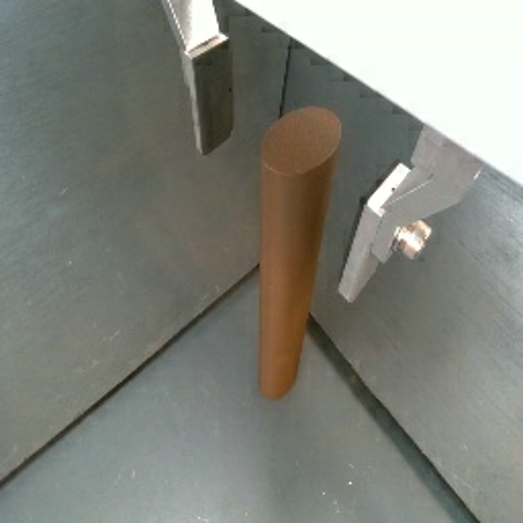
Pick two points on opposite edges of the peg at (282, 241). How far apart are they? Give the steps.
Physical span ≈ 13.0 cm
Edge pixels: (259, 373), (307, 109)
Apparent span = √((307 − 259)² + (373 − 109)²) = 268 px
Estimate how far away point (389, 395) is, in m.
0.21
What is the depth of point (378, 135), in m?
0.22
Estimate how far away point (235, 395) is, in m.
0.22
